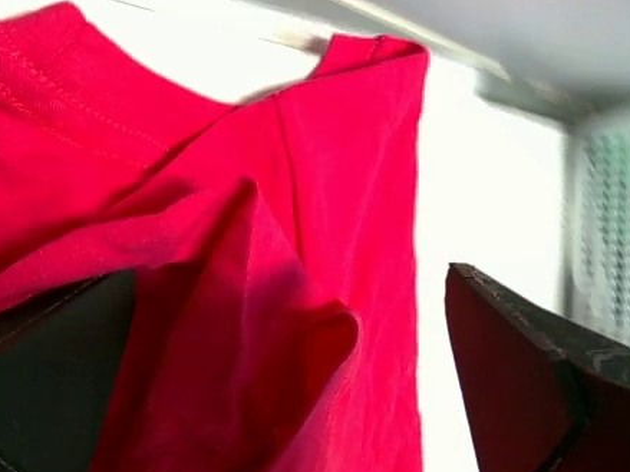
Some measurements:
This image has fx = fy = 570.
Looking at the spot at pixel (348, 66) and the spot at pixel (172, 373), what sits nearer the lens is the spot at pixel (172, 373).
Of the pair the spot at pixel (408, 444) and the spot at pixel (172, 231), the one farther out is the spot at pixel (408, 444).
Measured from the camera, the spot at pixel (521, 86) is 40.9 cm away.
The camera depth at the spot at pixel (485, 174) is 36.1 cm.
